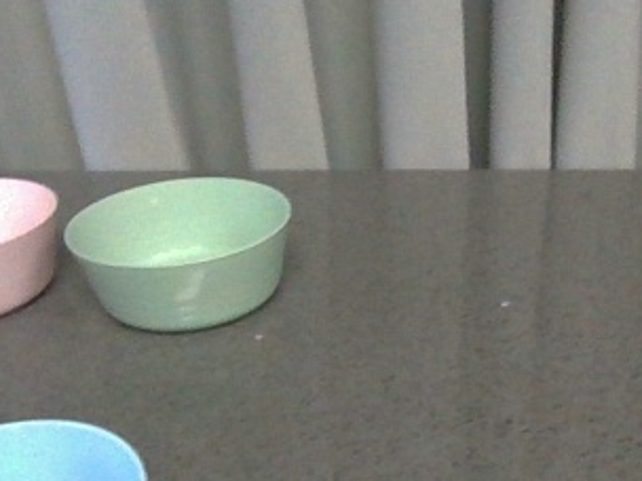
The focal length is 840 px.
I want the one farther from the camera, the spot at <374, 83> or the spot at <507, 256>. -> spot at <374, 83>
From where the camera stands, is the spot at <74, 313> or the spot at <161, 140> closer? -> spot at <74, 313>
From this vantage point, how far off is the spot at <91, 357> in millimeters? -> 437
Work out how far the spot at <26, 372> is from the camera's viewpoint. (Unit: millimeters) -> 430
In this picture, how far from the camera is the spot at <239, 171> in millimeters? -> 685
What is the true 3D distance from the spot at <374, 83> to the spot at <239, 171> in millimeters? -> 127
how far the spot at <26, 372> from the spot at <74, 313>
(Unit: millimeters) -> 58
